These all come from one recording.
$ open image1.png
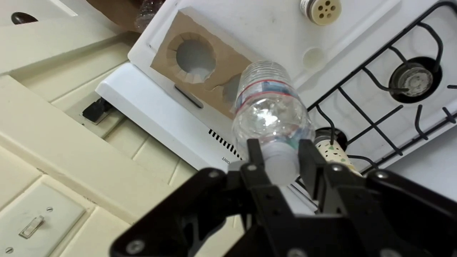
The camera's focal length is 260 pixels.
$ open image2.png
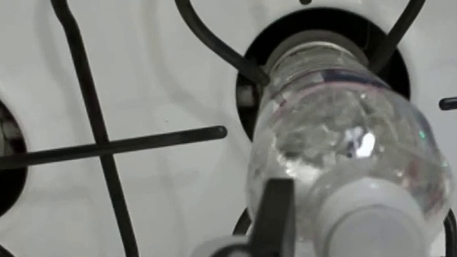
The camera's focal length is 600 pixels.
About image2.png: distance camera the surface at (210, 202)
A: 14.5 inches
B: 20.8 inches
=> A: 14.5 inches
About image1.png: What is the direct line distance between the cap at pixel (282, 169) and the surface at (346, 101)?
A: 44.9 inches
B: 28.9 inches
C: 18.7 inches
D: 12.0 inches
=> C: 18.7 inches
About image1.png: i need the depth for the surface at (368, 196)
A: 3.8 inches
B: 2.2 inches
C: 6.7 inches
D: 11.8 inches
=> A: 3.8 inches
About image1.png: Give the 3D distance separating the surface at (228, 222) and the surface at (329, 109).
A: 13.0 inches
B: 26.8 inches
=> A: 13.0 inches
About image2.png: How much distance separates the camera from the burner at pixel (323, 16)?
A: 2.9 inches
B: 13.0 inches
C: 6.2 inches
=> B: 13.0 inches
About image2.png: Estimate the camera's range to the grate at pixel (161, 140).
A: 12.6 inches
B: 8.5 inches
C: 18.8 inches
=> A: 12.6 inches
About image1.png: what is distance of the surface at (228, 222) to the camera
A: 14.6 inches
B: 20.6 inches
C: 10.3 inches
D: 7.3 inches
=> B: 20.6 inches
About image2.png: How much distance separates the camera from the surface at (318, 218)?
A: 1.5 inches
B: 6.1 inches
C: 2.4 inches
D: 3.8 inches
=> B: 6.1 inches
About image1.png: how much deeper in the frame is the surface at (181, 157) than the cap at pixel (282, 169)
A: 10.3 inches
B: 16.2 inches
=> B: 16.2 inches
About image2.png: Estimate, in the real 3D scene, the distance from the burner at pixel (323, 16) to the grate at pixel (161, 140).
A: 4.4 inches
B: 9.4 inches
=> A: 4.4 inches
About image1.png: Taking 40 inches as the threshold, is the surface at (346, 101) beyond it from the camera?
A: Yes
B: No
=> B: No
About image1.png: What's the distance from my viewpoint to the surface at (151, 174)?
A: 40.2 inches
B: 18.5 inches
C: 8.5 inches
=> B: 18.5 inches
